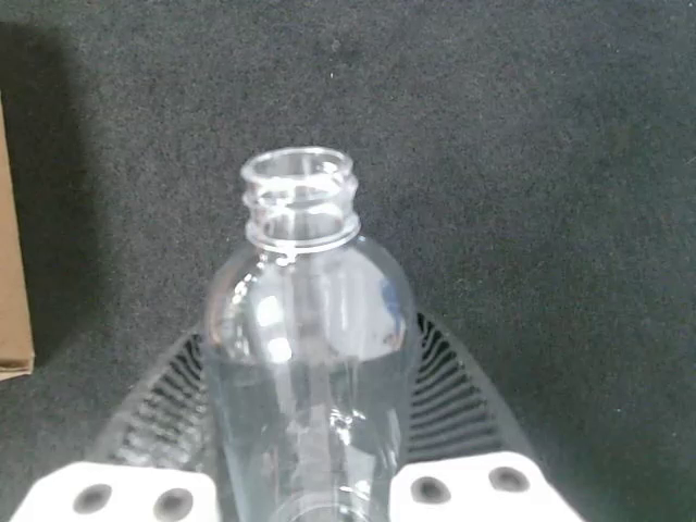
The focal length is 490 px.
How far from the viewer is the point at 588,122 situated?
7.69 inches

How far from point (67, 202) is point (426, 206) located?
0.460ft

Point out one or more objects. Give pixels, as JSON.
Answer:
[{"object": "open bottle", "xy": [311, 293]}]

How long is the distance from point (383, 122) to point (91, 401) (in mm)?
151

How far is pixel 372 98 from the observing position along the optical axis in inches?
7.89

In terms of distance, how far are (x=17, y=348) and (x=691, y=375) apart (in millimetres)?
236

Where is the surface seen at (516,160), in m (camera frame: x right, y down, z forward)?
(0.068, -0.037, 0.193)

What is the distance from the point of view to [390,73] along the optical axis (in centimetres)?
20.3

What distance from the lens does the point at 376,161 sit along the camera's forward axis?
0.194 meters

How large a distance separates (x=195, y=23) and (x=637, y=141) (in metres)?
0.187

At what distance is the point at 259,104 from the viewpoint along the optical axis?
20.1 cm

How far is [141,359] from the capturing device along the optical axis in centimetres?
17.9

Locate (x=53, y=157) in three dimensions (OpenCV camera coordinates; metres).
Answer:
(-0.116, -0.040, 0.200)

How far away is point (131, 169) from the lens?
197 mm

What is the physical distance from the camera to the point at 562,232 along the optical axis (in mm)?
186
